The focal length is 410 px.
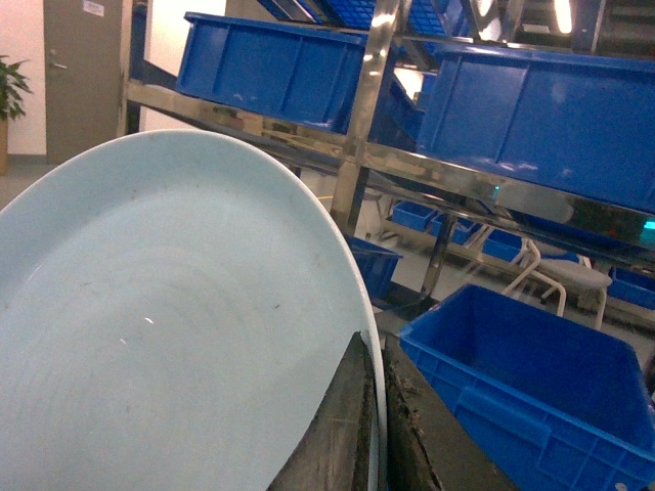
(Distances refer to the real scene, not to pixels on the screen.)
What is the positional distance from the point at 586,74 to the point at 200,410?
2.134 feet

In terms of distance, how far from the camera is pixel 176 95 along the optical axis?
916 mm

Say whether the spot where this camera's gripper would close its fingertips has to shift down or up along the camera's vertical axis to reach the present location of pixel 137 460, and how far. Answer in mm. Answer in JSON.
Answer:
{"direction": "down", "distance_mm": 36}

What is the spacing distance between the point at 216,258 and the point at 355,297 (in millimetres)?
58

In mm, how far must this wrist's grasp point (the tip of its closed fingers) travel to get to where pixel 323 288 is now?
19

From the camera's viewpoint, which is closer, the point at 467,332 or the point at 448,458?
the point at 448,458

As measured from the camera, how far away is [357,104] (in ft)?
2.212

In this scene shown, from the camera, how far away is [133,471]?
11.5 cm

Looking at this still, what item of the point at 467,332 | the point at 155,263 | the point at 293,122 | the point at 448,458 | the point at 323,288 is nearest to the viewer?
the point at 448,458

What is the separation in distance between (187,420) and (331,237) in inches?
2.68

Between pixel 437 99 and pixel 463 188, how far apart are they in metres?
0.186

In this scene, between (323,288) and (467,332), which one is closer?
(323,288)

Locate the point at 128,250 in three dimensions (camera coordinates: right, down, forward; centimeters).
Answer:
(-7.3, -0.2, 14.5)

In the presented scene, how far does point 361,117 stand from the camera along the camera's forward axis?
2.192 feet

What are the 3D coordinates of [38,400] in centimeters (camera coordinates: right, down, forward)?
(-9.5, 4.7, 13.2)

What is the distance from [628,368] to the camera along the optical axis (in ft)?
2.368

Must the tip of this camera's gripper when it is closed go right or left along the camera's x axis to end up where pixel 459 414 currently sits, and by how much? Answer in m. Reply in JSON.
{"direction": "right", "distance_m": 0.156}

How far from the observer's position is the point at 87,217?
0.151m

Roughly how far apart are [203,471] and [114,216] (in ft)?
0.310

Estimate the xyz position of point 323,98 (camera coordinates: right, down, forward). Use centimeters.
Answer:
(-1.9, -30.5, 79.7)

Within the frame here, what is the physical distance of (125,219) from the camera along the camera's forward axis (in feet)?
0.487

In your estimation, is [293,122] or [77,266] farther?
[293,122]

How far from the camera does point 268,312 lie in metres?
0.120

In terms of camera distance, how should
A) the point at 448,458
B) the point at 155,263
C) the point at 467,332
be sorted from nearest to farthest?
the point at 448,458
the point at 155,263
the point at 467,332

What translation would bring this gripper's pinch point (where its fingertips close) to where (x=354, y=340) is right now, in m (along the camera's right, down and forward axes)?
(-0.005, -0.005, -0.013)

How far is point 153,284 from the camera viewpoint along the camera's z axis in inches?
5.44

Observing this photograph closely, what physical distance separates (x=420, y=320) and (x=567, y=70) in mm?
419
